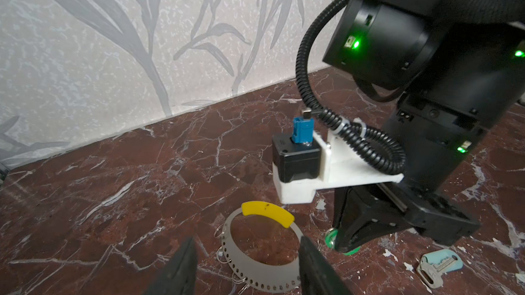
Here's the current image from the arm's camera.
Putting the metal key at (x=429, y=271) into the spot the yellow segment currently occupies means moving it which way in the image, left or right? Answer in JSON. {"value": "left"}
Measuring x from the photo's centre, increasing to the left, is the metal key at (x=429, y=271)'s horizontal error positive or negative? Answer in JSON. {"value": "negative"}
Turn the image upside down: which of the yellow segment or the metal key at (x=429, y=271) would now appear higher? Answer in JSON. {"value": "the metal key"}
